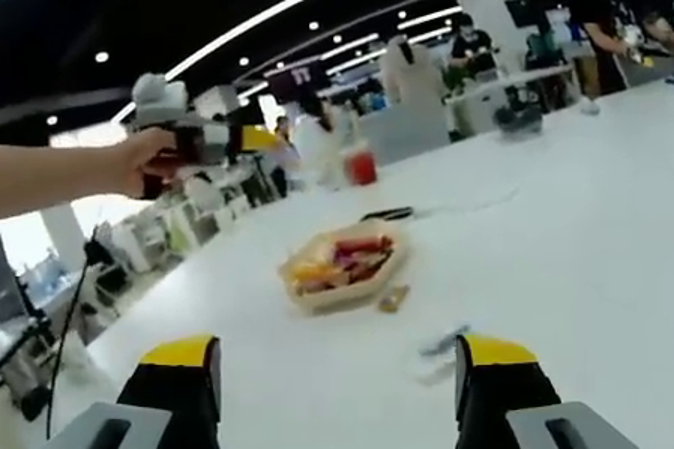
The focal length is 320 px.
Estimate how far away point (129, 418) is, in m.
0.049
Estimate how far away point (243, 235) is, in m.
0.959
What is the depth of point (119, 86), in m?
3.810
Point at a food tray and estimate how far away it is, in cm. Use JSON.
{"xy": [314, 250], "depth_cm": 55.4}
